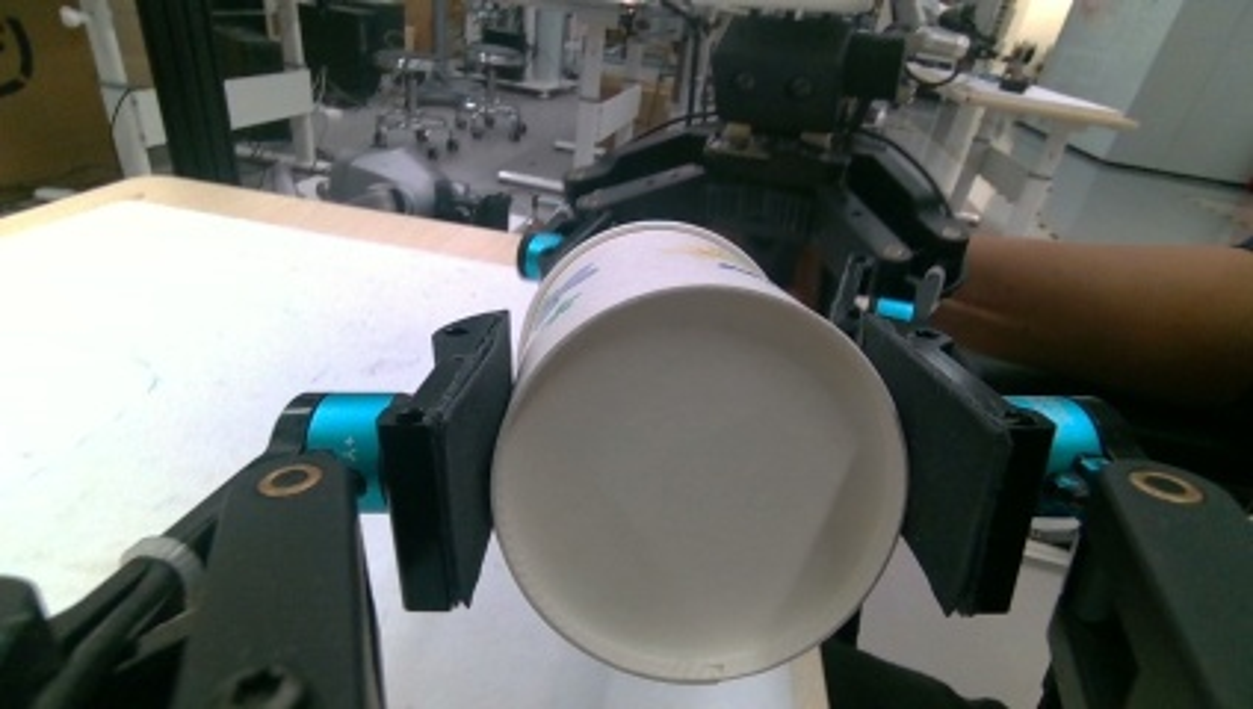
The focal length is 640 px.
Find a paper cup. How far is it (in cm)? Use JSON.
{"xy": [698, 468], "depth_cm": 8.5}
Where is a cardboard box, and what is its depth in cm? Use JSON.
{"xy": [57, 155], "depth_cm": 193.6}
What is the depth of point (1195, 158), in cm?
396.9
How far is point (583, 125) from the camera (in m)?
2.570
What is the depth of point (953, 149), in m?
3.285
